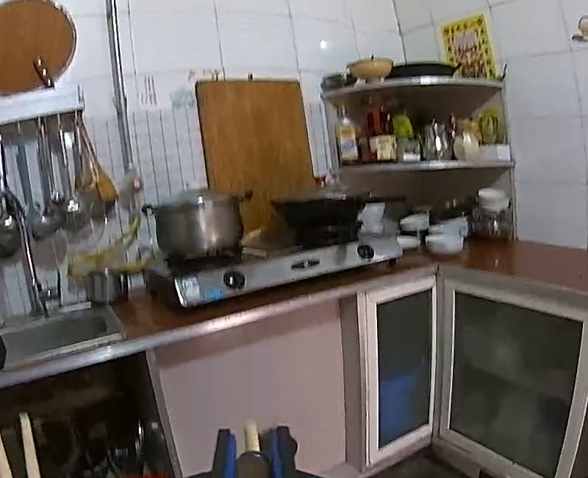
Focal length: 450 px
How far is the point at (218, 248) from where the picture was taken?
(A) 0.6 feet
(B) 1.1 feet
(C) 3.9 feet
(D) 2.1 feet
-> C
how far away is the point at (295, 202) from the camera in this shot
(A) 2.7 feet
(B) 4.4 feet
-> B
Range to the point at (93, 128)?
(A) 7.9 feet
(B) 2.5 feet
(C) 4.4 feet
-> C
